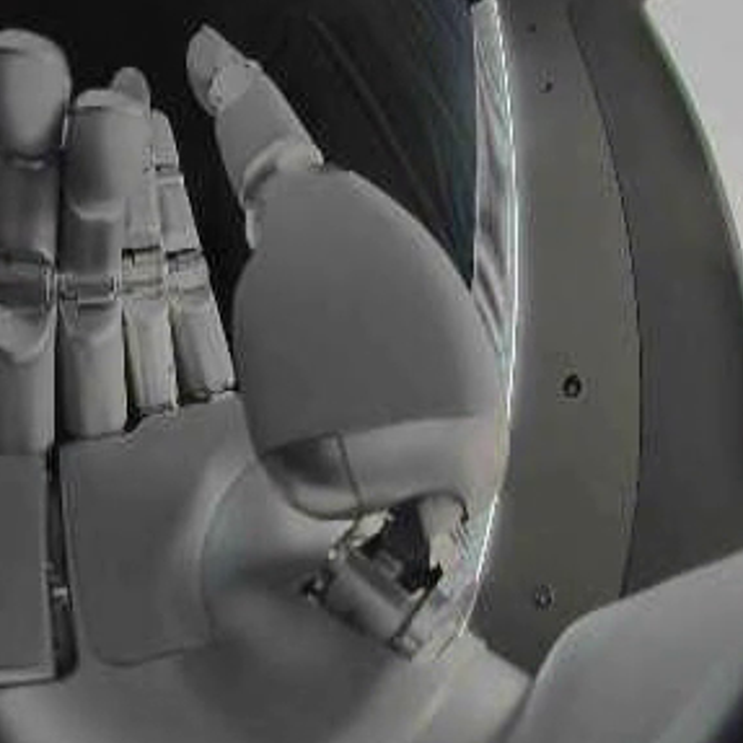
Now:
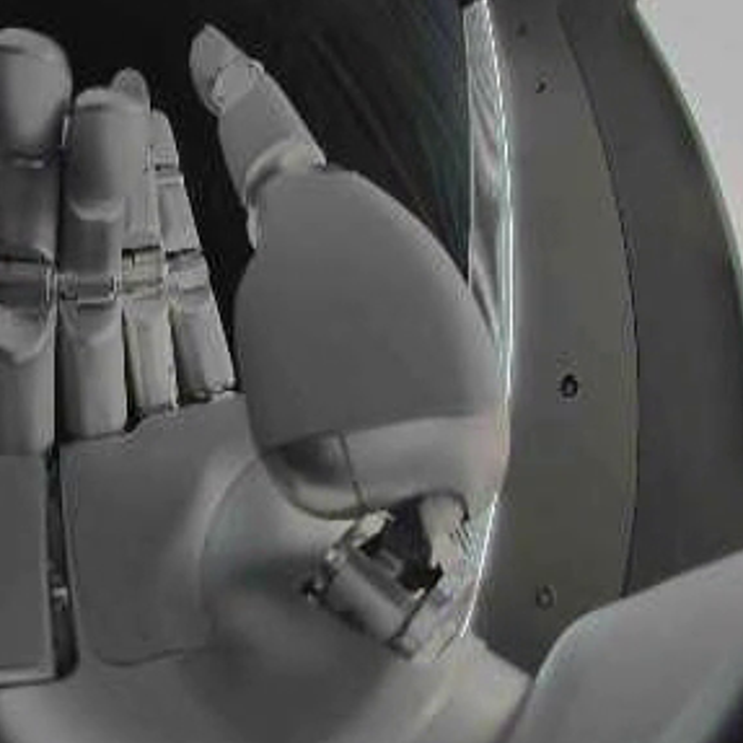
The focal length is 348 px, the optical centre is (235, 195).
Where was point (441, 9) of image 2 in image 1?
[449, 4]
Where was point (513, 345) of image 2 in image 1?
[516, 343]
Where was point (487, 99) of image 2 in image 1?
[494, 96]
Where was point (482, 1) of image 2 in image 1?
out of view
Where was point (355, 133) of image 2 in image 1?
[361, 126]
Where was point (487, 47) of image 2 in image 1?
[495, 44]
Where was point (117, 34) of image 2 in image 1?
[127, 21]
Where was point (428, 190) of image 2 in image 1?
[433, 185]
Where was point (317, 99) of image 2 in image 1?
[324, 91]
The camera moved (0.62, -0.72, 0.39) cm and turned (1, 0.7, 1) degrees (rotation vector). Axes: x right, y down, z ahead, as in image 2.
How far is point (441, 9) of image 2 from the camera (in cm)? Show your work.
In image 1: (449, 4)
Lens distortion: too large to triangulate
Depth by eye ≈ 183.8 cm
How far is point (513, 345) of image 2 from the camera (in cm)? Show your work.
In image 1: (516, 343)
Lens distortion: too large to triangulate
Depth by eye ≈ 115.7 cm
